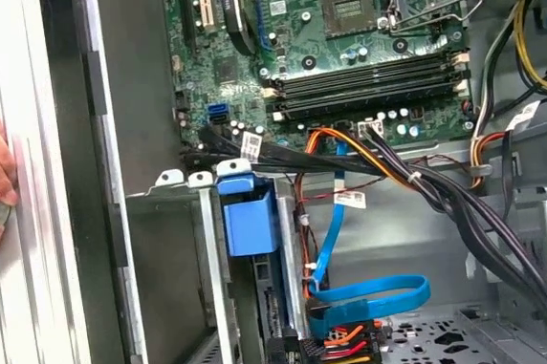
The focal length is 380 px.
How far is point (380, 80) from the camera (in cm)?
30.3
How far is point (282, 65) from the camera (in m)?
0.33
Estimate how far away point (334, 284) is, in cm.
34.0
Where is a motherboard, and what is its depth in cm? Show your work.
Position in the image: (280, 57)
Opposite edges: (171, 63), (467, 63)
Apparent span = 467 − 171 = 296 px
Physical span ≈ 24.3 cm
Distance from the camera = focal length × physical span ÷ apparent span = 380 × 24.3 ÷ 296 = 31.2 cm
